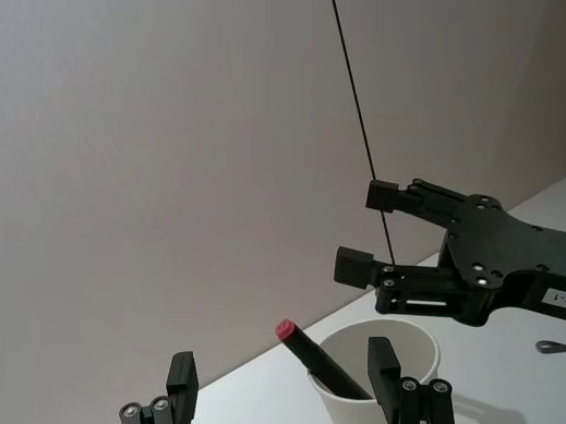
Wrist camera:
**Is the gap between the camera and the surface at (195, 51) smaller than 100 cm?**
Yes.

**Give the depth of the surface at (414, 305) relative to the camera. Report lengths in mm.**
207 mm.

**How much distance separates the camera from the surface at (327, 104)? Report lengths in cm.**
52.2 cm.

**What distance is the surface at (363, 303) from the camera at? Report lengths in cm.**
56.8 cm.

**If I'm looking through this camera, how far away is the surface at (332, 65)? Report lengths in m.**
0.517 m.

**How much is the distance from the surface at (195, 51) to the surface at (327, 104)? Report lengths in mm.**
169 mm.

